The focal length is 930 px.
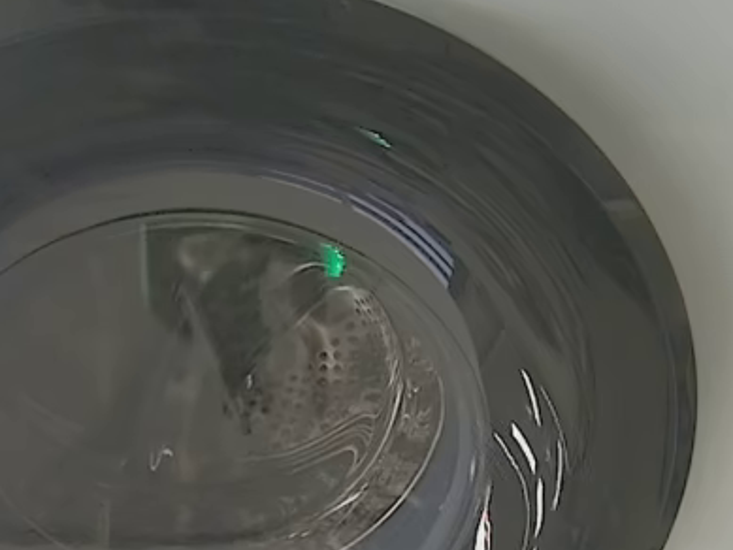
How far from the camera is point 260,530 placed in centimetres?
50.1

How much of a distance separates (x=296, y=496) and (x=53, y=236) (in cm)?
20.3

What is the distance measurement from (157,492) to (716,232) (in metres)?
0.31

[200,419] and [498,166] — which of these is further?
[200,419]

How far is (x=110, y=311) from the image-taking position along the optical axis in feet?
1.42

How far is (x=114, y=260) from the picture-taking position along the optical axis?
417mm

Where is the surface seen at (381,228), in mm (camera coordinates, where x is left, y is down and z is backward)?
(-5, -17, -381)

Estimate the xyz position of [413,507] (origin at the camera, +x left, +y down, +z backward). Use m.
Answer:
(-0.025, 0.129, -0.498)

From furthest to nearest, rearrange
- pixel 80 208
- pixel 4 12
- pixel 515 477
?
pixel 515 477 > pixel 80 208 > pixel 4 12

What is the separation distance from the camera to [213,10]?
31.5 cm

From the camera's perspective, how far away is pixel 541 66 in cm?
39.1

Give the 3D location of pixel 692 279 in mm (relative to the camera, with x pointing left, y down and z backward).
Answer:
(-152, 3, -442)

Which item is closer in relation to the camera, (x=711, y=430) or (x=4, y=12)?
(x=4, y=12)

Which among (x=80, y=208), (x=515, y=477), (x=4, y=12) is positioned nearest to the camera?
(x=4, y=12)

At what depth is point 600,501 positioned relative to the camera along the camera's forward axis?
437mm

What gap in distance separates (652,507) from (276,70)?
271 millimetres

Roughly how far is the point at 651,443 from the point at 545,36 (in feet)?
0.60

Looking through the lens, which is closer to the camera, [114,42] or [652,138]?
[114,42]

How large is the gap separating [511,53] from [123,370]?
23.0 centimetres

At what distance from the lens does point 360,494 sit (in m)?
0.50

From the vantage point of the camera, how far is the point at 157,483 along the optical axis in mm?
479

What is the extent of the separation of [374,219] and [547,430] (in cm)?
13.1

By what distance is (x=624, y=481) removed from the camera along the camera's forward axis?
43.0 centimetres
